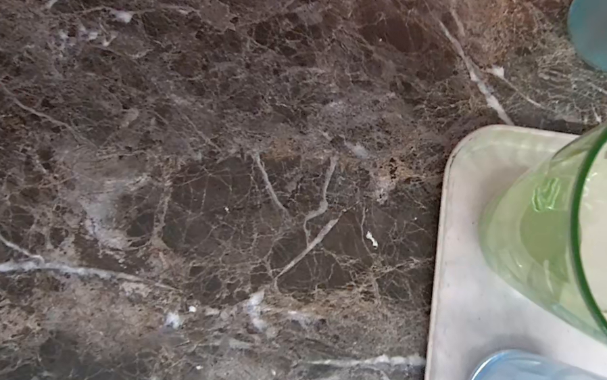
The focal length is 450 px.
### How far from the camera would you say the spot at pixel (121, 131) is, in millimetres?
289 mm

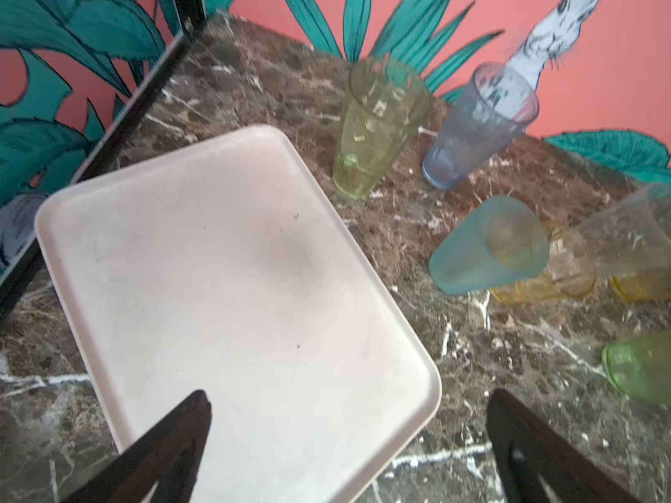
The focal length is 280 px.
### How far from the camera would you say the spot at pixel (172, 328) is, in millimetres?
286 mm

